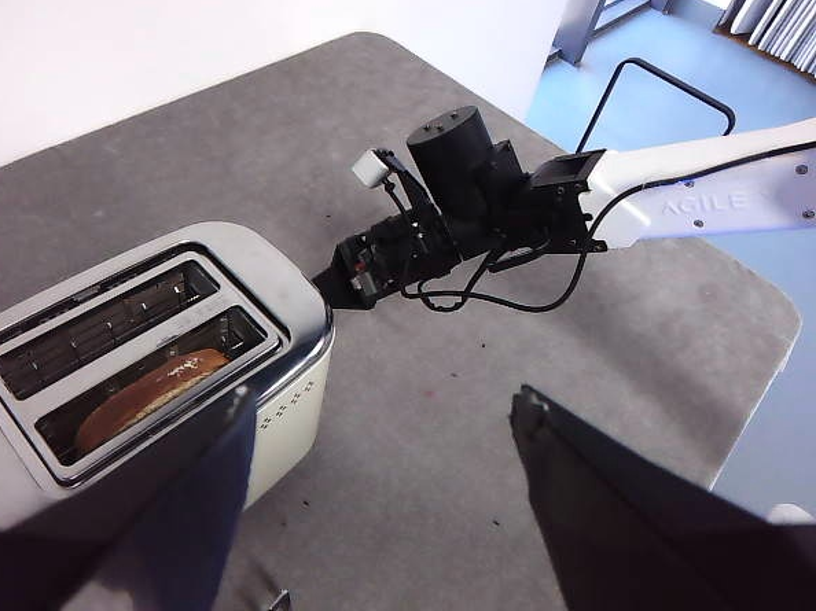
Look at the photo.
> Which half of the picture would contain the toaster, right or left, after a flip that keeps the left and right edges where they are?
Left
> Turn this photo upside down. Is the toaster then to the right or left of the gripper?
Right
